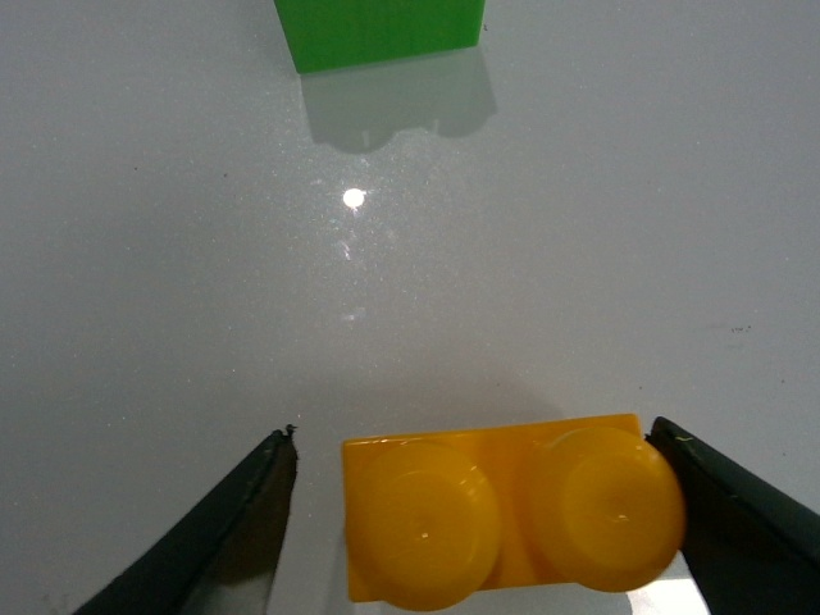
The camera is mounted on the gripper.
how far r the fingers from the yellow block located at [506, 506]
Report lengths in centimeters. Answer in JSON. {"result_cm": 1.8}
